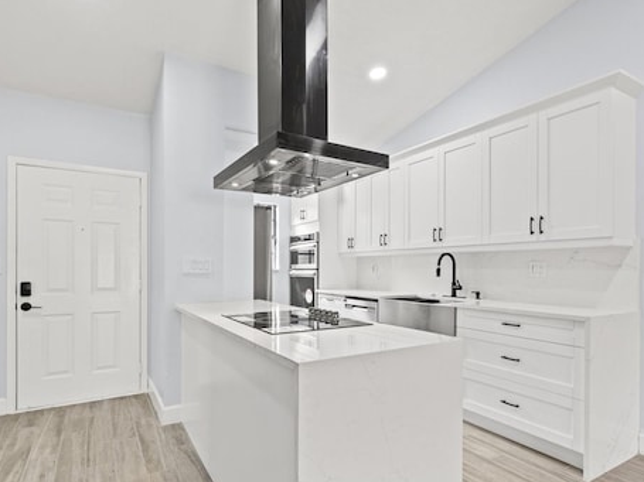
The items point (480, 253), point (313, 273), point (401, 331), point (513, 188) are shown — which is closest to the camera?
point (401, 331)

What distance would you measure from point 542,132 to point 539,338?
1.46 metres

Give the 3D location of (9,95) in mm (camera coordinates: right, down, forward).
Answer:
(-2593, -1200, 3486)

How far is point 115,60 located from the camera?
3270 millimetres

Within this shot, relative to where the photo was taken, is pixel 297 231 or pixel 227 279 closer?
pixel 227 279

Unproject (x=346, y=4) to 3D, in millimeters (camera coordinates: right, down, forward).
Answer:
(184, -1728, 3034)

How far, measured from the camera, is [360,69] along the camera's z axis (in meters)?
3.78

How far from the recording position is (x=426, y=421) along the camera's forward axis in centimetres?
141

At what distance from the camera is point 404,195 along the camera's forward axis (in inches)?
160

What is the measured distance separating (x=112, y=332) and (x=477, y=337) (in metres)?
3.18

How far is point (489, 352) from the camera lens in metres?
2.78

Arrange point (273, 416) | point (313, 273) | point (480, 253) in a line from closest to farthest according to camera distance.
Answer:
point (273, 416) → point (480, 253) → point (313, 273)

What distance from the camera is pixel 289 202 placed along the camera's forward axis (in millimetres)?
5241

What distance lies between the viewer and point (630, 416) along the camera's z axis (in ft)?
7.96

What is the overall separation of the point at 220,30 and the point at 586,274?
3.21m

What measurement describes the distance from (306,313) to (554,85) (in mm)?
2697

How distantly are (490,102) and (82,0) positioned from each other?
3259mm

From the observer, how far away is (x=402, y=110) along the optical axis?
14.4 ft

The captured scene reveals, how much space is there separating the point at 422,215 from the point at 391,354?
267 centimetres

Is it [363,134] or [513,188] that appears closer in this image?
[513,188]

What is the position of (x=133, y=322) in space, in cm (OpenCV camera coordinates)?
(-177, 78, 378)

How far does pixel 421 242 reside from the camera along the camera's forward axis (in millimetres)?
3827

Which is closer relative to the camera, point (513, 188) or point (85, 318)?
point (513, 188)
